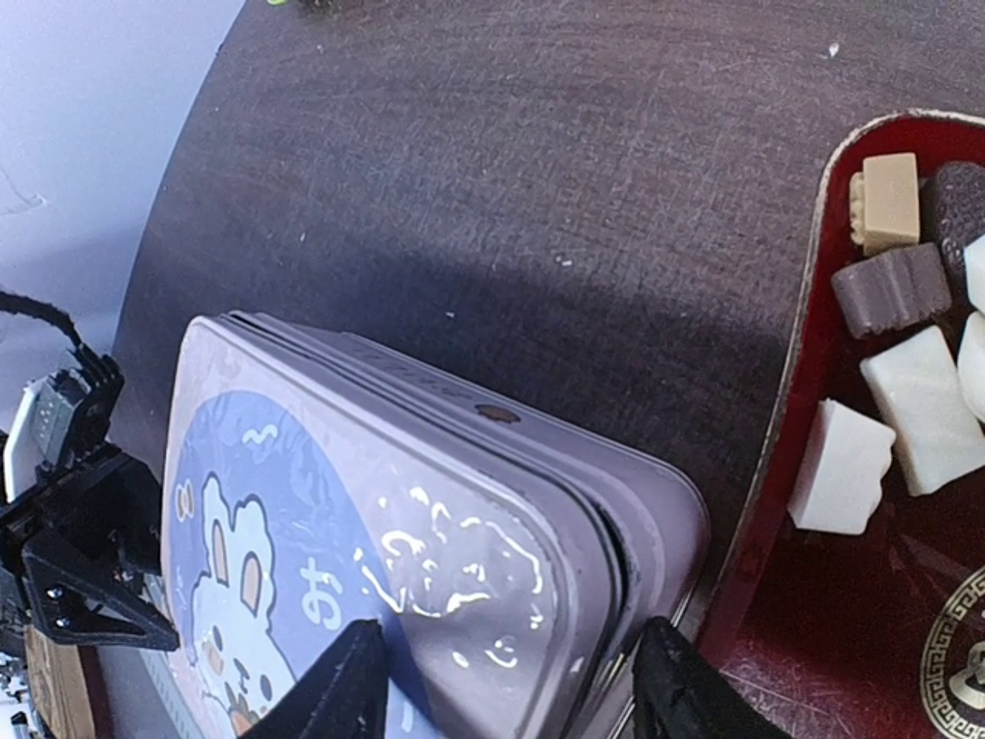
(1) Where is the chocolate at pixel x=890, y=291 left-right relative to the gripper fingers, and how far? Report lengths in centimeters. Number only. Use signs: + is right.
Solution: 8.1
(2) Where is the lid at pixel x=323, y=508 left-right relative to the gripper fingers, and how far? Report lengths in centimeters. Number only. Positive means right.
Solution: -3.9
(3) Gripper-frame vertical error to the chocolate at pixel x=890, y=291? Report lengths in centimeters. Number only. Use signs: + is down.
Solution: -6.6
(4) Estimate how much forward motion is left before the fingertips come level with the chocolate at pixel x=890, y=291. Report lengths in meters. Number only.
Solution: 0.025
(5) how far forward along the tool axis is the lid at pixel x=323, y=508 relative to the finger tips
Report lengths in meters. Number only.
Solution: 0.021
